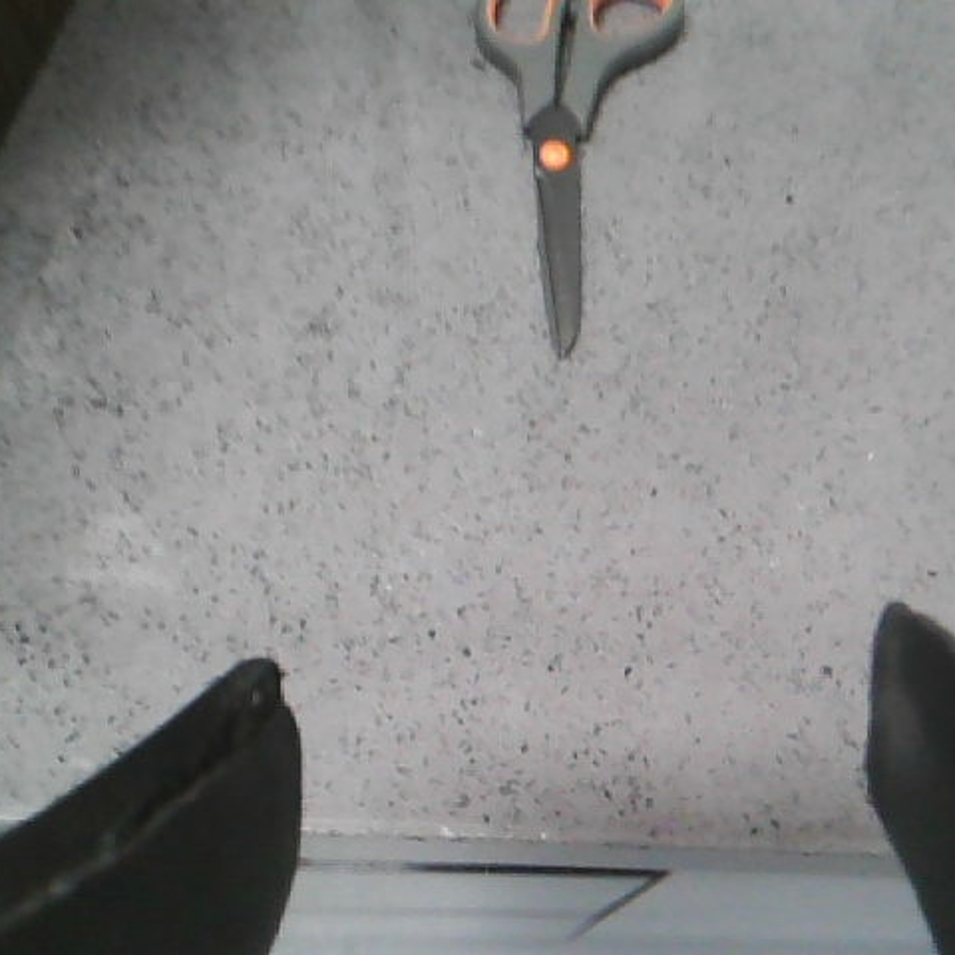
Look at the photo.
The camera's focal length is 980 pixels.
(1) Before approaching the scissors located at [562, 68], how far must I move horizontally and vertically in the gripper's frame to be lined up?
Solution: You'd move 0.8 cm to the left and 7.7 cm up.
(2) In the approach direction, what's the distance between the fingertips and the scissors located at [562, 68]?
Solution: 28.5 cm more.
